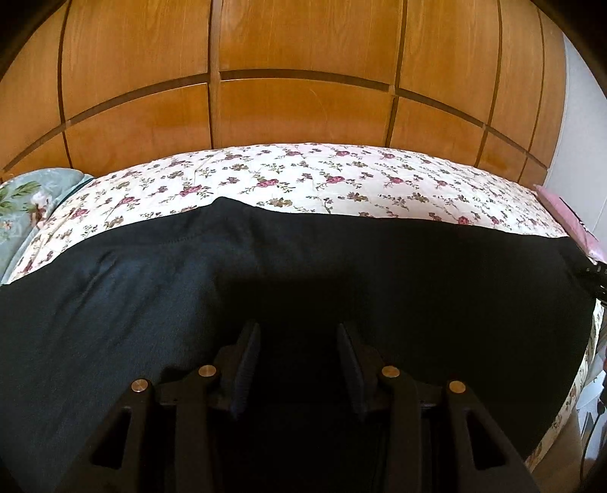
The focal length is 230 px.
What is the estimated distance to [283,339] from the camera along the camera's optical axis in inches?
4.45

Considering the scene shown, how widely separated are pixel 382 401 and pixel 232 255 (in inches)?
4.69

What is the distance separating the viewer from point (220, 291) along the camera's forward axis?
0.128 meters

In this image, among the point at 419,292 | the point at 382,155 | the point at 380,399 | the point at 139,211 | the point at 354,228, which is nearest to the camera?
the point at 380,399

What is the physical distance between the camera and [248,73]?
330 mm

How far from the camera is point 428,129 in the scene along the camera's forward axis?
0.469 metres

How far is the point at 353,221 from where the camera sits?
16.9 centimetres

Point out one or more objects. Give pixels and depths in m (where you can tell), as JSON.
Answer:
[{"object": "floral bedspread", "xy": [304, 178], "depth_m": 0.294}, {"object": "wooden panelled wardrobe", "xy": [304, 95], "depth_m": 0.383}, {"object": "pale green floral pillow", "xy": [23, 205]}]

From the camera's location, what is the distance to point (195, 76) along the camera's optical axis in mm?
305

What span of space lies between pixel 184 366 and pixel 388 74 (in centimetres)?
59.9

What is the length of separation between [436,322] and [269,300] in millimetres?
102

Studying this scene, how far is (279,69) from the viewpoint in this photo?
13.25 inches

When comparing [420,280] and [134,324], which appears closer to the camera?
[134,324]

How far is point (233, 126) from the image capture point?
0.400 metres

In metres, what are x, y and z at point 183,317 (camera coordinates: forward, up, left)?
(0.112, -0.030, 0.064)

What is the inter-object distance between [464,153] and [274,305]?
74.5cm

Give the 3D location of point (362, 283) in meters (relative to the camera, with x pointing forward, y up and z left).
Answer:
(0.137, -0.013, -0.037)

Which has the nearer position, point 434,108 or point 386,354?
point 386,354
